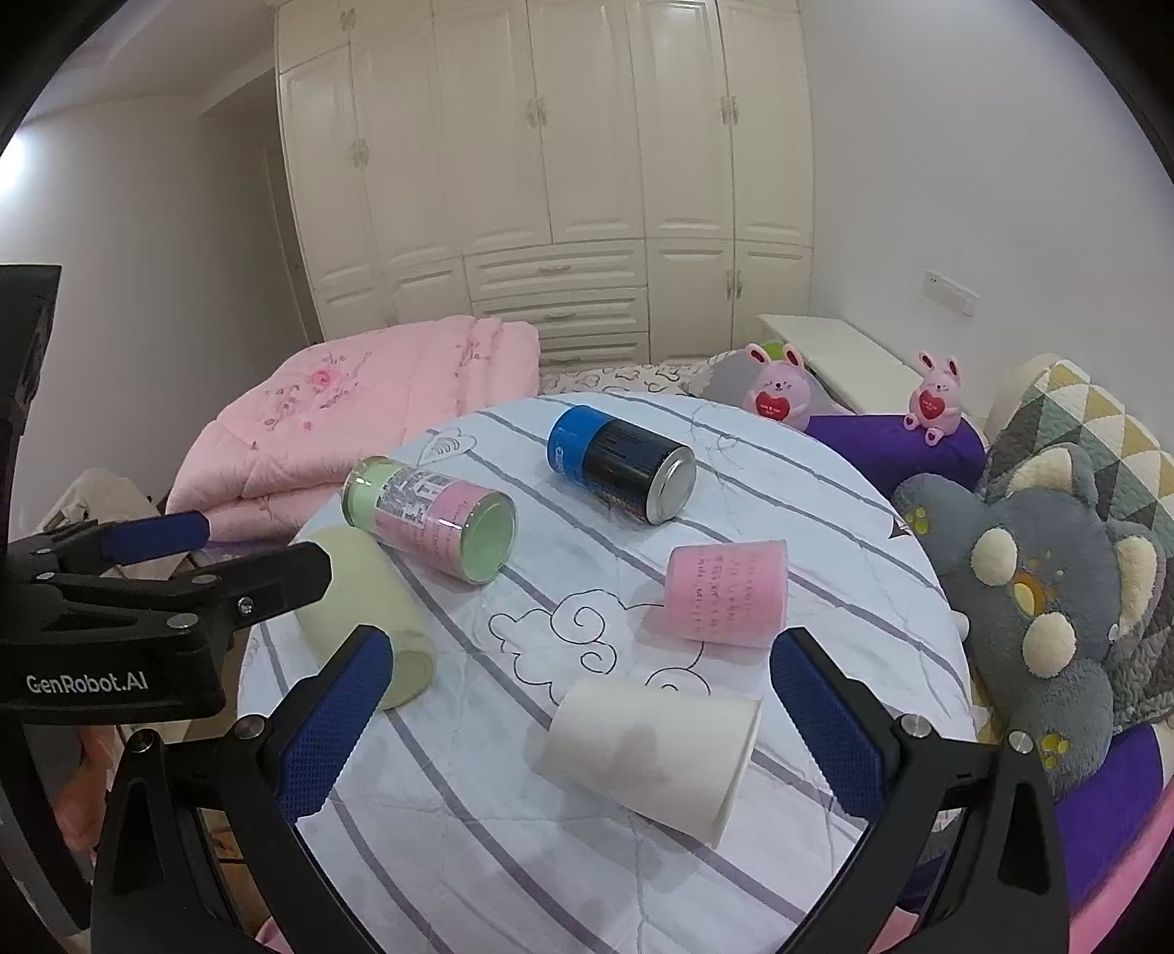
Input: In a depth map coloured red for near and blue for far, would the pink cup located at (723, 591) be bluer than the white cup located at (666, 753)?
Output: yes
Input: Turn the image a quarter turn counterclockwise. Which of the white cup located at (666, 753) or the pink cup located at (723, 591) would then be further left?
Output: the pink cup
Input: If a radar at the camera scanned the scene, which of the blue-and-black can located at (642, 472) or the white cup located at (666, 753) would give the shorter echo delay?
Output: the white cup
